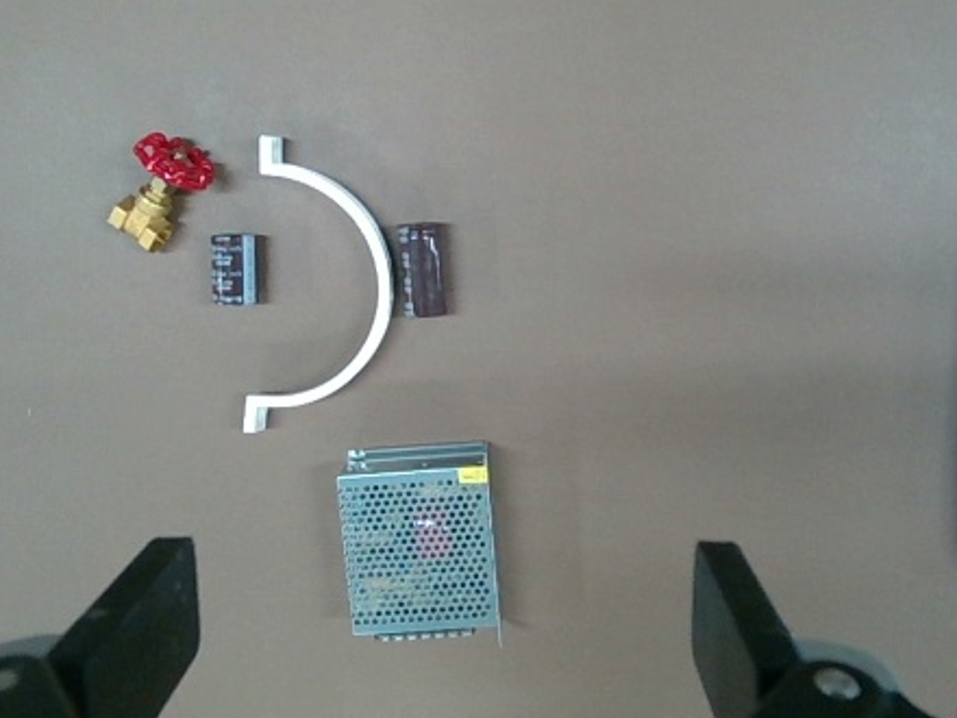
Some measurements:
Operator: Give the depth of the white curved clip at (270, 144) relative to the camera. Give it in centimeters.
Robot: 55.3 cm
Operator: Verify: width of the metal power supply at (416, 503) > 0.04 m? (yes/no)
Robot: yes
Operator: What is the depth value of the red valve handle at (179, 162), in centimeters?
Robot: 53.4 cm
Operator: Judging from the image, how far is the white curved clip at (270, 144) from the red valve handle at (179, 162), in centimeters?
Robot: 5.8 cm
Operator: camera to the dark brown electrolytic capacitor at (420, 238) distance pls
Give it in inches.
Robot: 22.1 in
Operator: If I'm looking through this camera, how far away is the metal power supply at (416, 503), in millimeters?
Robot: 547 mm
